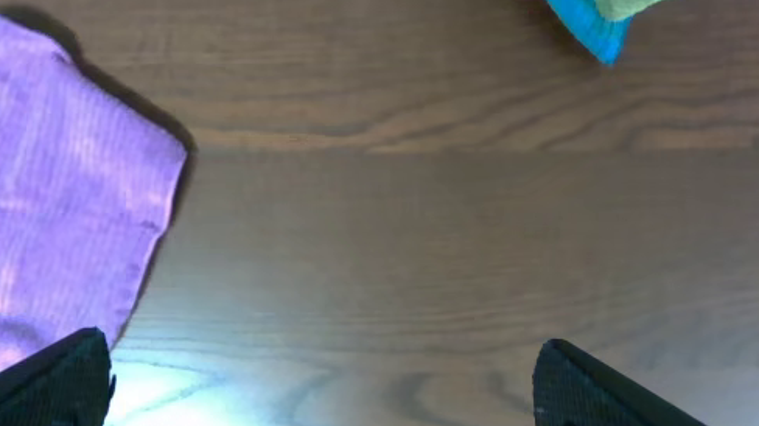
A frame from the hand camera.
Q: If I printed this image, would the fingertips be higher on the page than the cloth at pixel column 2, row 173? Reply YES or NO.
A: NO.
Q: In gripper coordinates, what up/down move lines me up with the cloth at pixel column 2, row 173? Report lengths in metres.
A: It's 0.089 m down.
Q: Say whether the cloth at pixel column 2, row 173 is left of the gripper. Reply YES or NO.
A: YES.
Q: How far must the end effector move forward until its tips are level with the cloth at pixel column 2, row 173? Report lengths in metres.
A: It's 0.316 m.
